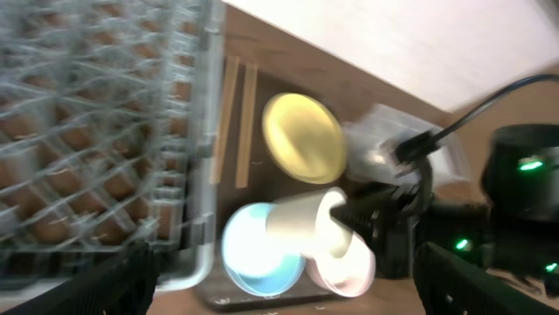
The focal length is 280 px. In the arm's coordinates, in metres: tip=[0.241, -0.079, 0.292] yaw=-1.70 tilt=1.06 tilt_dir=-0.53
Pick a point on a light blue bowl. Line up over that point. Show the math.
Light blue bowl: at (268, 283)
Going straight down, the gripper lands at: (128, 288)
Gap right in the image ≈ 0.169 m
Gap up in the image ≈ 0.011 m
Image right, in the arm's axes = (cos(yaw), sin(yaw)) = (cos(-1.70), sin(-1.70)) = (-0.129, -0.992)
Image up, in the arm's axes = (-sin(yaw), cos(yaw)) = (0.992, -0.129)
Move = gap right · image right + gap up · image up = 0.169 · (-0.129, -0.992) + 0.011 · (0.992, -0.129) = (-0.011, -0.169) m
Goal = tip + move = (0.241, -0.079) + (-0.011, -0.169) = (0.230, -0.248) m
Distance to move = √((-0.011)² + (-0.169)²) = 0.169 m
Already lined up (within 0.02 m)? 0.169 ≥ 0.02, so no
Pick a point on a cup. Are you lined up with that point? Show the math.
Cup: at (303, 231)
Going straight down, the gripper lands at: (128, 288)
Gap right in the image ≈ 0.152 m
Gap up in the image ≈ 0.062 m
Image right, in the arm's axes = (cos(yaw), sin(yaw)) = (cos(-1.70), sin(-1.70)) = (-0.129, -0.992)
Image up, in the arm's axes = (-sin(yaw), cos(yaw)) = (0.992, -0.129)
Move = gap right · image right + gap up · image up = 0.152 · (-0.129, -0.992) + 0.062 · (0.992, -0.129) = (0.042, -0.159) m
Goal = tip + move = (0.241, -0.079) + (0.042, -0.159) = (0.283, -0.238) m
Distance to move = √(0.042² + (-0.159)²) = 0.164 m
Lined up (within 0.02 m)? 0.164 ≥ 0.02, so no
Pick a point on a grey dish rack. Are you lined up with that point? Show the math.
Grey dish rack: at (111, 62)
Going straight down, the gripper lands at: (128, 288)
Gap right in the image ≈ -0.087 m
Gap up in the image ≈ 0.274 m
Image right, in the arm's axes = (cos(yaw), sin(yaw)) = (cos(-1.70), sin(-1.70)) = (-0.129, -0.992)
Image up, in the arm's axes = (-sin(yaw), cos(yaw)) = (0.992, -0.129)
Move = gap right · image right + gap up · image up = -0.087 · (-0.129, -0.992) + 0.274 · (0.992, -0.129) = (0.283, 0.051) m
Goal = tip + move = (0.241, -0.079) + (0.283, 0.051) = (0.524, -0.028) m
Distance to move = √(0.283² + 0.051²) = 0.288 m
Lined up (within 0.02 m)? 0.288 ≥ 0.02, so no
